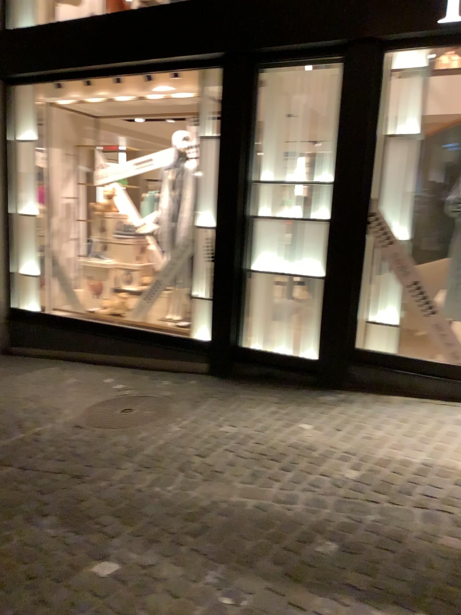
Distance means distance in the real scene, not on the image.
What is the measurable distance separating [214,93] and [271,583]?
3.67 meters

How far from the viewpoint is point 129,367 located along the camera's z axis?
16.2 feet

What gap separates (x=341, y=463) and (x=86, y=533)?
4.69 ft

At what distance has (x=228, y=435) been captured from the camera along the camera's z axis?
3.39 meters

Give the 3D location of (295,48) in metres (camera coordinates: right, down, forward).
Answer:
(0.50, -1.91, 3.86)

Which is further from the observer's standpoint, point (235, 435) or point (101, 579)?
point (235, 435)

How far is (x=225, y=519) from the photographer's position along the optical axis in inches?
94.7

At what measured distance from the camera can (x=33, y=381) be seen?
15.3ft

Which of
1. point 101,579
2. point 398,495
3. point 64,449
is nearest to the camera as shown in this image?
point 101,579

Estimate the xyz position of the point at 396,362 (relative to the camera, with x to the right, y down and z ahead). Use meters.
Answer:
(1.31, 0.49, 4.03)

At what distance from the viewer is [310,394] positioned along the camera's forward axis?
4.05 m

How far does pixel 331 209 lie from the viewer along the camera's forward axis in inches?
157

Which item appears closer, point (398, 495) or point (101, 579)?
point (101, 579)

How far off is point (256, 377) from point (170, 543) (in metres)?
2.31

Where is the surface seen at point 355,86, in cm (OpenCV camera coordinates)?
(94, -160, 382)

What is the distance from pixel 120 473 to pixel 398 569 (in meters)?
1.57

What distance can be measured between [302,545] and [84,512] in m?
1.06

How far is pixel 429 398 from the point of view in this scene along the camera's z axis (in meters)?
3.84

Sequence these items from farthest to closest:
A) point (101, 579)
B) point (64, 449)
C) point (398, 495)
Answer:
point (64, 449)
point (398, 495)
point (101, 579)

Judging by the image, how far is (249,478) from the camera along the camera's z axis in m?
2.81

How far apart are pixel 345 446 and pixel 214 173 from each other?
2.50 m

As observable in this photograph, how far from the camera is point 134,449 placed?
3.22 metres

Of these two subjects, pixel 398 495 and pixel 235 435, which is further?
pixel 235 435
